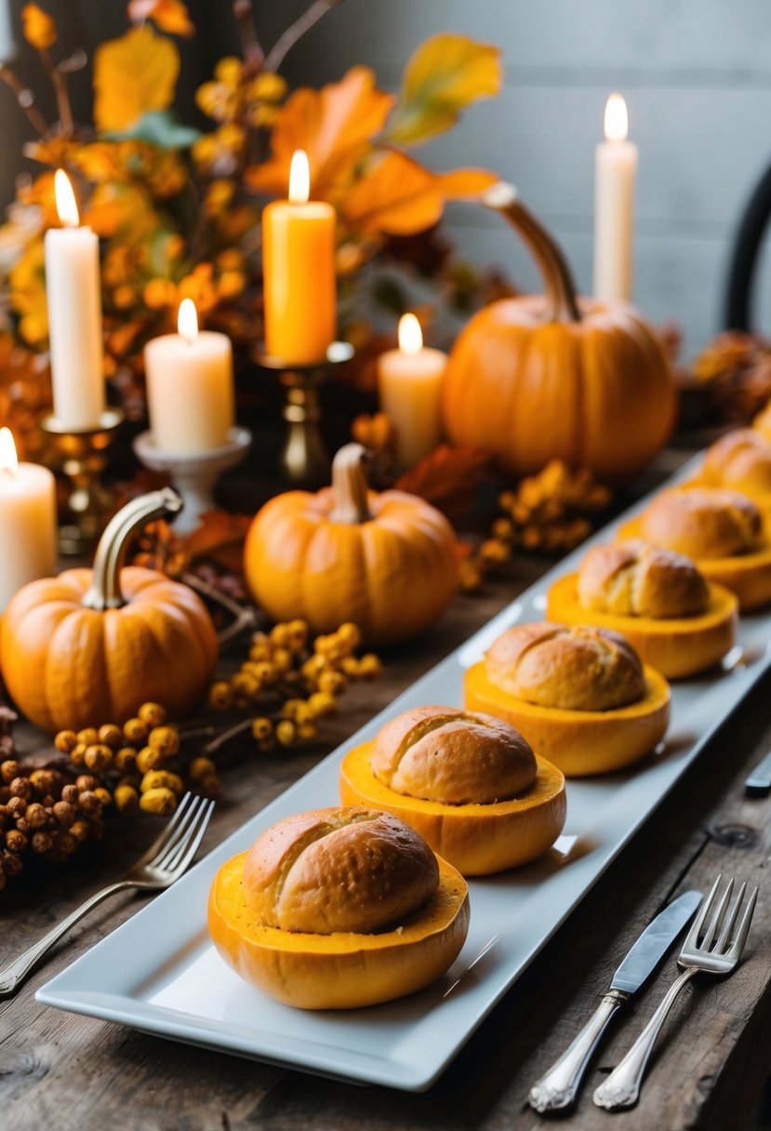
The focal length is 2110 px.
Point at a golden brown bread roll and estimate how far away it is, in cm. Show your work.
Pixel: (338, 871)
Endpoints: (243, 878), (438, 867)
Apparent size = sqrt((438 - 243)**2 + (878 - 867)**2) = 195 px
True size ~ 8.6 cm
Depth = focal length * true size / apparent size = 2110 * 8.6 / 195 = 93.1 cm
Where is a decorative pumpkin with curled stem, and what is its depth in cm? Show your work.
Pixel: (557, 373)
Endpoints: (485, 197), (634, 472)
Apparent size = sqrt((634 - 485)**2 + (472 - 197)**2) = 313 px
True size ~ 22.8 cm
Depth = focal length * true size / apparent size = 2110 * 22.8 / 313 = 153.7 cm
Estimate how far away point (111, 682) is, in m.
1.155
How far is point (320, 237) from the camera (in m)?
1.411
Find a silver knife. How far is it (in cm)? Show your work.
Pixel: (617, 998)
Endpoints: (537, 1111), (691, 891)
Apparent size = sqrt((691 - 537)**2 + (1111 - 891)**2) = 269 px
True size ~ 12.1 cm
Depth = focal length * true size / apparent size = 2110 * 12.1 / 269 = 94.9 cm
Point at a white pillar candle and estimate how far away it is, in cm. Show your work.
Pixel: (74, 313)
Endpoints: (66, 173), (82, 429)
Apparent size = sqrt((82 - 66)**2 + (429 - 173)**2) = 256 px
True size ~ 16.4 cm
Depth = focal length * true size / apparent size = 2110 * 16.4 / 256 = 135.2 cm
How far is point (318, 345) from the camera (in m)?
1.440
